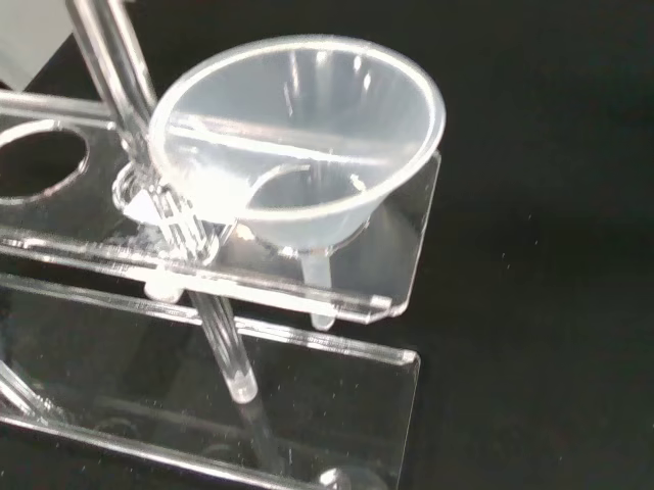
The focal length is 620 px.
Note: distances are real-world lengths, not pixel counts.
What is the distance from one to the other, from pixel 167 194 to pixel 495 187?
0.314m

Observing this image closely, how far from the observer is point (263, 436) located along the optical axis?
36.1 cm

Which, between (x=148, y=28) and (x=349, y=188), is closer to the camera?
(x=349, y=188)

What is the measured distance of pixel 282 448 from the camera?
35.7 centimetres

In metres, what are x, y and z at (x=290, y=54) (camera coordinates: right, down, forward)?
(-0.014, -0.069, 0.223)

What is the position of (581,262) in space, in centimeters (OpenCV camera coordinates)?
(17.3, 1.1, 43.2)

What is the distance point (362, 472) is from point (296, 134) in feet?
0.660

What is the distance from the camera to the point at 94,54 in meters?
0.190

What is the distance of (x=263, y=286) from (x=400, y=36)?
475mm

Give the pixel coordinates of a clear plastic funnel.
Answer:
[308,154]

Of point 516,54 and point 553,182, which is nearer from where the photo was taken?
point 553,182

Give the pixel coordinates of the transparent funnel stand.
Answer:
(337, 358)

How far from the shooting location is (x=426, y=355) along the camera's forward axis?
0.392 meters

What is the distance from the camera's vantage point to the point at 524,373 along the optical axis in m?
0.382

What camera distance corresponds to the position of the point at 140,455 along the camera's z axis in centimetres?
36.0

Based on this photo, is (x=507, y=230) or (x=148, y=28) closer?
(x=507, y=230)

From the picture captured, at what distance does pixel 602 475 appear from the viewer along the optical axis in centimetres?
34.1

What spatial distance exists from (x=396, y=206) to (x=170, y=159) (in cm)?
8.0

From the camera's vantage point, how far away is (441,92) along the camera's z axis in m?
0.560
